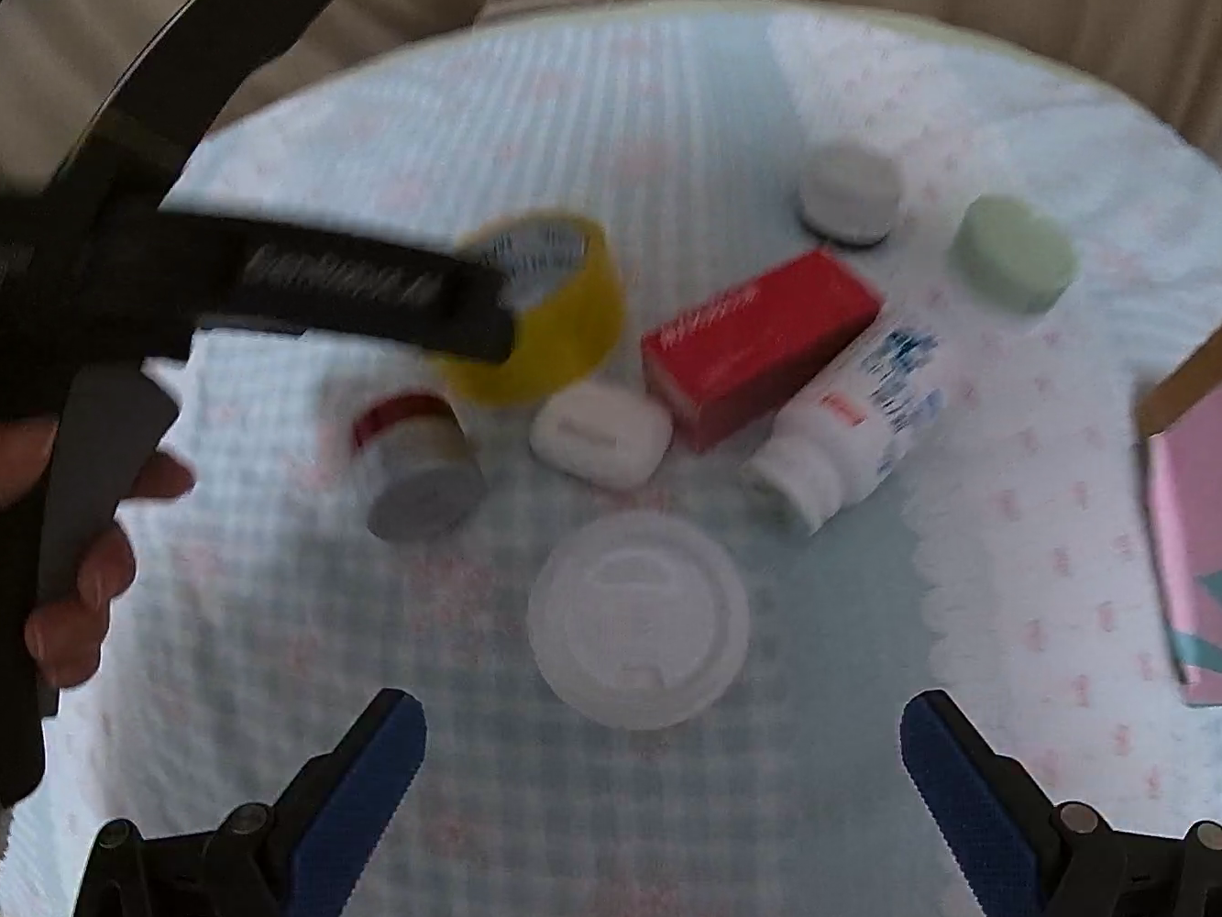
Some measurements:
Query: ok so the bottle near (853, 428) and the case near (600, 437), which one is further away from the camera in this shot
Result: the case
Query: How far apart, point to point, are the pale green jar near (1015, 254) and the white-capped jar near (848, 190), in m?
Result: 0.092 meters
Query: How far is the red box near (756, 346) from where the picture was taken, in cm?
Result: 20.6 centimeters
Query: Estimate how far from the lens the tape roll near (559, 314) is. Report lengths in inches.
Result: 8.3 inches
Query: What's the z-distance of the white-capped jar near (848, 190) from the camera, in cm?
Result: 23.1 centimeters
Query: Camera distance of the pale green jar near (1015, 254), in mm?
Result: 215 millimeters
